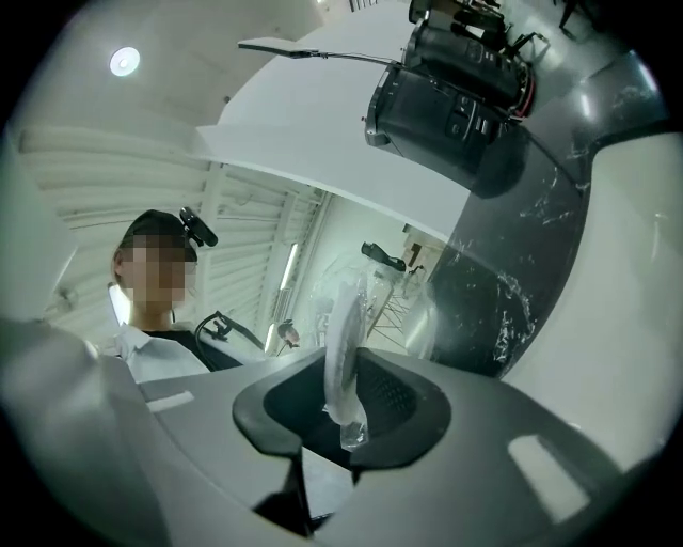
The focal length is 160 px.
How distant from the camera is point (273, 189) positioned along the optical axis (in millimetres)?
2396

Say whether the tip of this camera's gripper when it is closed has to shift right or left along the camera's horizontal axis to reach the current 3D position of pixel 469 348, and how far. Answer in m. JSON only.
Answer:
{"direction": "right", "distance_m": 0.159}

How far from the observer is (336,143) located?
0.615m

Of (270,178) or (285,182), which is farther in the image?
(285,182)

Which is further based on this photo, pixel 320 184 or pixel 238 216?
pixel 238 216

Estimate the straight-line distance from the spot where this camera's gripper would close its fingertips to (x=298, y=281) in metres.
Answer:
4.656

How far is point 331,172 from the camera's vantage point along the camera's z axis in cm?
65.2

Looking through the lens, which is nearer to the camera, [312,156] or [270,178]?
[312,156]

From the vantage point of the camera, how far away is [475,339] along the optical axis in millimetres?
154

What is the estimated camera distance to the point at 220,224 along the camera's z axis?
174.2 centimetres

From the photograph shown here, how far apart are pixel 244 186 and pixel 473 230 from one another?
8.085 ft

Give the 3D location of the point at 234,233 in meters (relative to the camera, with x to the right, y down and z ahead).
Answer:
(-1.598, -0.534, 2.044)

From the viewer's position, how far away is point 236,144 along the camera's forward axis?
69.7 cm

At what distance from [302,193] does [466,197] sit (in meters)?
2.895

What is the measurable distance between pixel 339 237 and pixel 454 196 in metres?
3.825

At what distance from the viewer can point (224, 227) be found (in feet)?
6.003

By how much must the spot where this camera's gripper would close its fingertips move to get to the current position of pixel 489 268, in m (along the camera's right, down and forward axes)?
(0.207, -0.055, 0.072)

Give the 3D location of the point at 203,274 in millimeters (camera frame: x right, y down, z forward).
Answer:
(-1684, 45, 1563)

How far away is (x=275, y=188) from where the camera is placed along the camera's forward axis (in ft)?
7.982

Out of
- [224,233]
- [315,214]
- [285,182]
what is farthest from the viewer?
[315,214]

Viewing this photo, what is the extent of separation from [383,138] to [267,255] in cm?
301.6

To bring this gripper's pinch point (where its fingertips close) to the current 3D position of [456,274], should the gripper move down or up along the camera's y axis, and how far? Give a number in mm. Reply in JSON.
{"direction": "up", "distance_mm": 46}

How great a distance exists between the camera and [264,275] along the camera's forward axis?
332.4 cm

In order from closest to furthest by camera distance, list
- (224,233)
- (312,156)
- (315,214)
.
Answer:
(312,156) < (224,233) < (315,214)

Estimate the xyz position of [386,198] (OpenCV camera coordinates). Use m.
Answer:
(0.178, -0.304, 0.636)

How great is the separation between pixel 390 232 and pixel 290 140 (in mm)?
3737

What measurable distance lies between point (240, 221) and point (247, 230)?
0.217 metres
